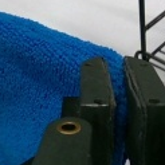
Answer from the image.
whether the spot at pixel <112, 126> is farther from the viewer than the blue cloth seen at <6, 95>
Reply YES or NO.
NO.
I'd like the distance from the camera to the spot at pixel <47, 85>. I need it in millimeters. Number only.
128
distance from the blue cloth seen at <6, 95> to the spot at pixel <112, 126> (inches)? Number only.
3.5
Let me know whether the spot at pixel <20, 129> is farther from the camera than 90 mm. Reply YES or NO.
YES.
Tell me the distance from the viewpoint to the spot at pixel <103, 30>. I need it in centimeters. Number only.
35.2
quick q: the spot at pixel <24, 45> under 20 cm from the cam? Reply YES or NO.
YES.
